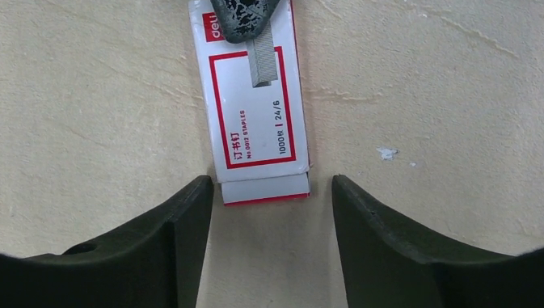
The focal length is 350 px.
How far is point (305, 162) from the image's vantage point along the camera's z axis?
142 millimetres

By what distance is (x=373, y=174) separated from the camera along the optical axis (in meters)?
0.15

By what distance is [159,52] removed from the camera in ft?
0.47

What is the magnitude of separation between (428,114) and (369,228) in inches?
3.05

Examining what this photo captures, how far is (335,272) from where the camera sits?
16.3 centimetres

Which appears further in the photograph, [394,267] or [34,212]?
[34,212]

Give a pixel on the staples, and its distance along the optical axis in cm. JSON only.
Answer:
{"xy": [257, 107], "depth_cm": 13.4}

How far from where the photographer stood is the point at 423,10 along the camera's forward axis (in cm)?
13.6

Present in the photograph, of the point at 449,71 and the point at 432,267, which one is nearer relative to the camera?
the point at 432,267

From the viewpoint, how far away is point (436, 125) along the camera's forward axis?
0.481ft

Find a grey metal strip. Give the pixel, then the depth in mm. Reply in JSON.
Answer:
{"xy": [260, 67], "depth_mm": 129}

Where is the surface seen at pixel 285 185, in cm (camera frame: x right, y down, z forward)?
(0.6, 1.3, 14.6)

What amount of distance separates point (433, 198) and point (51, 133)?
0.17 m

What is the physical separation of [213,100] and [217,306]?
0.10 metres

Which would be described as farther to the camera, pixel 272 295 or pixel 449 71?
pixel 272 295

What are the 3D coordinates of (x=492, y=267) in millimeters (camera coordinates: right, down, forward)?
(28, 14, 44)

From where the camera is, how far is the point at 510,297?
42 mm

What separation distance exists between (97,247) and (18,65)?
0.377ft

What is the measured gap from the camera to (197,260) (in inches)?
4.81
